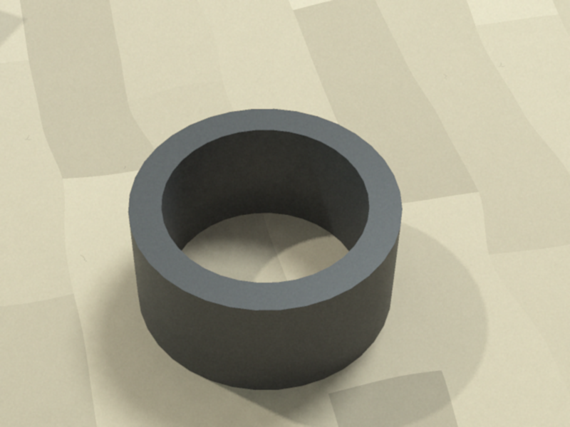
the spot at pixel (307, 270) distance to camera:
48.5 cm.
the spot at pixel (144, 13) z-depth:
59.3 cm.
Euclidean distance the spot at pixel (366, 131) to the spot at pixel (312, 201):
6.2 cm.
